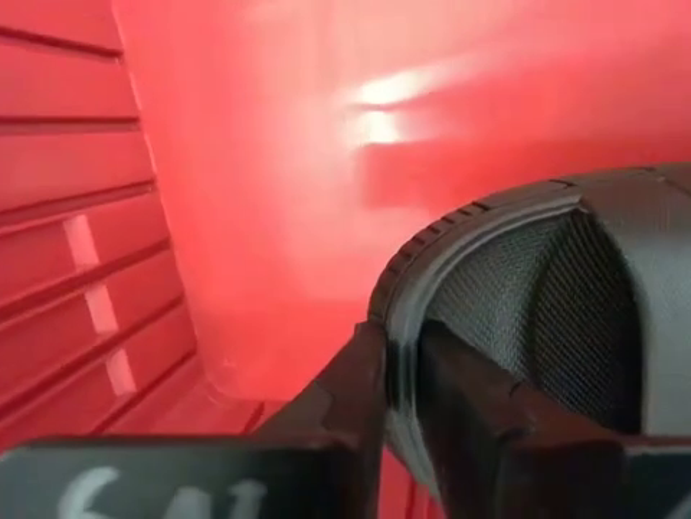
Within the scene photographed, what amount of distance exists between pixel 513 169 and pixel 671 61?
74 mm

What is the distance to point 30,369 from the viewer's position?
0.17 metres

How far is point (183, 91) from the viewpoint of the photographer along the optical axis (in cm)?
24.1

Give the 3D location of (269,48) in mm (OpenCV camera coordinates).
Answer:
(-36, -101, 225)

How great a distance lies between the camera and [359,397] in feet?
0.23

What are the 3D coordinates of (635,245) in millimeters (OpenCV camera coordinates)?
(71, -3, 110)

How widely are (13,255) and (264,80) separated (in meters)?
0.13

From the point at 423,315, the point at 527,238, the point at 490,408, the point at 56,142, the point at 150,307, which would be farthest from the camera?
the point at 150,307

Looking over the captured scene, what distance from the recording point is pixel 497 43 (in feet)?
0.66

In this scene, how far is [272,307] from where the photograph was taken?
10.42 inches

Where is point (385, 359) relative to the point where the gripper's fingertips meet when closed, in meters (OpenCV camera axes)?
(-0.007, -0.001, -0.020)

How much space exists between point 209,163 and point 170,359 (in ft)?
0.35

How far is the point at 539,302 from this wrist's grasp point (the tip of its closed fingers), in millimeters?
44

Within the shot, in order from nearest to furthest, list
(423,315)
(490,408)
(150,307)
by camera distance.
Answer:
(490,408)
(423,315)
(150,307)

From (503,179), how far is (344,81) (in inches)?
3.45

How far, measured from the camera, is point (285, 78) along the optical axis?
0.747 ft

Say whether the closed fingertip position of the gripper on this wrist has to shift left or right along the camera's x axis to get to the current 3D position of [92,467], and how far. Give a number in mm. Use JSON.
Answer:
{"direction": "left", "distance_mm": 33}

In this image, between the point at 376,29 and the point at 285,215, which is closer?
the point at 376,29

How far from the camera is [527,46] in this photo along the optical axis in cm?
19.8

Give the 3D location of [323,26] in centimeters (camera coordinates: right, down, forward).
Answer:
(-1.0, -10.7, 21.6)

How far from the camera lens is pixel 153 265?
247 mm

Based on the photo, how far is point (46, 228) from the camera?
7.27 inches

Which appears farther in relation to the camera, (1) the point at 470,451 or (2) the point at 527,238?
(2) the point at 527,238

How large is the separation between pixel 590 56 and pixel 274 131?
0.15 metres

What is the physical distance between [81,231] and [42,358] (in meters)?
0.05

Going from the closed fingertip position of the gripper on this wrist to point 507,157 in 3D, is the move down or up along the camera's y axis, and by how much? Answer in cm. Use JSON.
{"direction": "up", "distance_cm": 6.7}

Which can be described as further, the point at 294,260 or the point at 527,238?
the point at 294,260
